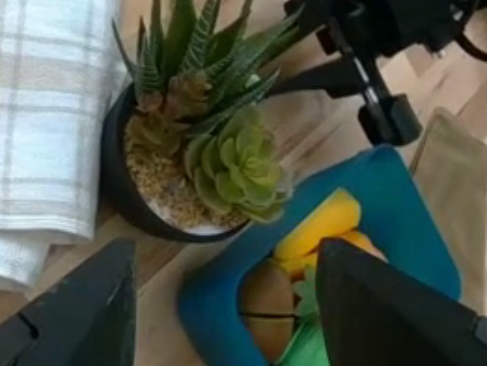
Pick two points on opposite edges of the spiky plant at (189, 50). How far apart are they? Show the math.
True size ≈ 6.6 cm
Edge pixels: (152, 10), (241, 108)
Size in the image = √((241 − 152)² + (108 − 10)²) = 132 px
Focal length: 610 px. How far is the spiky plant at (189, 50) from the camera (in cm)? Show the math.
Distance from the camera = focal length × true size / size in the image = 610 × 6.6 / 132 = 30.5 cm
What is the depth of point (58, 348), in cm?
6.6
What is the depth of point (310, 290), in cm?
37.9
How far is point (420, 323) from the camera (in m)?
0.072
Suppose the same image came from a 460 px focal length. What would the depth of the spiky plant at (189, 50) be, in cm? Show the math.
Distance from the camera = focal length × true size / size in the image = 460 × 6.6 / 132 = 23.0 cm
